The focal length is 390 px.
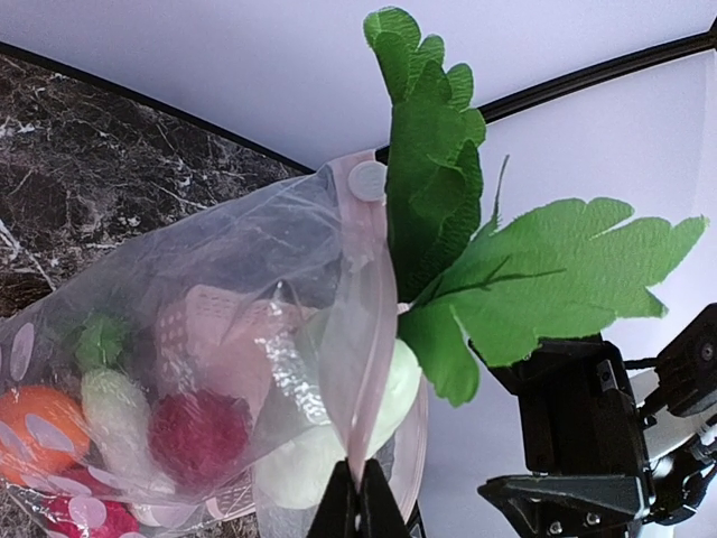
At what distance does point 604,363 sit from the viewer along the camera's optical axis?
17.2 centimetres

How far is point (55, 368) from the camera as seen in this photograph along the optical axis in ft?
0.629

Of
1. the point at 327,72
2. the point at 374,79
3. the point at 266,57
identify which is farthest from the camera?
the point at 374,79

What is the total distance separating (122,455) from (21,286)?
0.181m

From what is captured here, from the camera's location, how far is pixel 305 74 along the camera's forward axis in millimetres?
516

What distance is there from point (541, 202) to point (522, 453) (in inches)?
19.16

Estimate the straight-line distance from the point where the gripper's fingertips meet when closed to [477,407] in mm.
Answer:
682

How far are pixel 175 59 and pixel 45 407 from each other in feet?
1.397

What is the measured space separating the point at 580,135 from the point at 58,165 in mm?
834

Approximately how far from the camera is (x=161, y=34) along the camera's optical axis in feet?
1.174

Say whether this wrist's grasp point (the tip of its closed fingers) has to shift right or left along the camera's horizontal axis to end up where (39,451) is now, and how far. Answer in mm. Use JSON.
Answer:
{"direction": "left", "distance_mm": 183}

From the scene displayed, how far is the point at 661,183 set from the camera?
0.548 metres

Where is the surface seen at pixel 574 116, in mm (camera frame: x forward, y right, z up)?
(637, 452, 310)

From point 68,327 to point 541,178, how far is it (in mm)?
758

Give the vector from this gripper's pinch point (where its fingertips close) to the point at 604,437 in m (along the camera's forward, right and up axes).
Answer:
(0.059, 0.126, -0.030)

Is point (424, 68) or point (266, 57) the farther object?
point (266, 57)

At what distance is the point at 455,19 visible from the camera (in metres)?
0.459

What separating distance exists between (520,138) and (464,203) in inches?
27.95

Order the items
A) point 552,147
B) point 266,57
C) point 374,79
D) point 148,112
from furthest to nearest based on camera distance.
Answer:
point 552,147
point 374,79
point 266,57
point 148,112

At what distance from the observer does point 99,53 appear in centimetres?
34.1

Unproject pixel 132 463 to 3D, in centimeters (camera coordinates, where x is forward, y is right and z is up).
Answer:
(19.0, -13.3, -11.9)

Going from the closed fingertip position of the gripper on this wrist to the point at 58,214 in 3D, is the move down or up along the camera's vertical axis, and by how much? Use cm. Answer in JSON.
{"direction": "up", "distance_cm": 10.7}

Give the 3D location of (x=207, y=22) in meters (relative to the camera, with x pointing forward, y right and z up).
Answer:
(0.369, -0.167, 0.293)

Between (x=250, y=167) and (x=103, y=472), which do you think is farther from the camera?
(x=250, y=167)

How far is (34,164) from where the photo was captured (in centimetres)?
27.4

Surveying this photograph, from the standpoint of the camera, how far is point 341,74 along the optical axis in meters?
0.535
